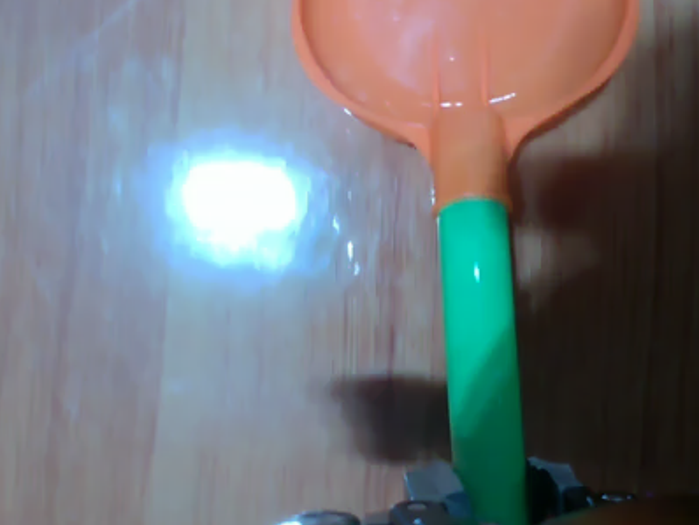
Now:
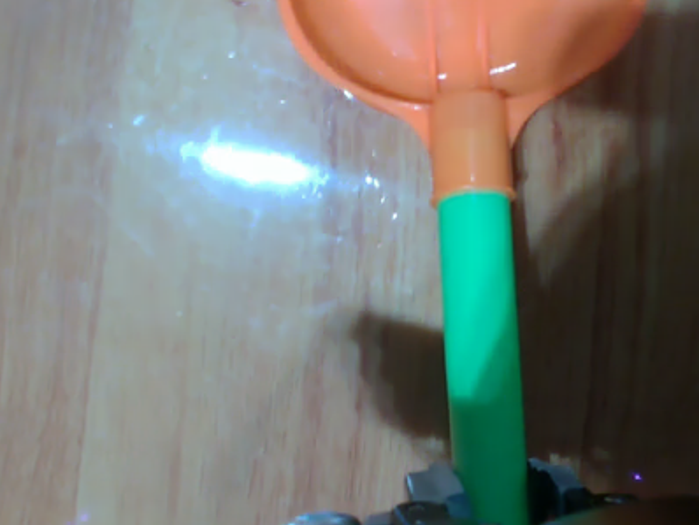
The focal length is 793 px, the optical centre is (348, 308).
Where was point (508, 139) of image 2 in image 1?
moved
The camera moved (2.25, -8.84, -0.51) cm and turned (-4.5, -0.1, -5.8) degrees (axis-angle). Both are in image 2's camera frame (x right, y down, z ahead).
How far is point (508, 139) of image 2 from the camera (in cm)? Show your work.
In image 1: it moved, so can't triangulate
Depth by eye ≈ 20.2 cm
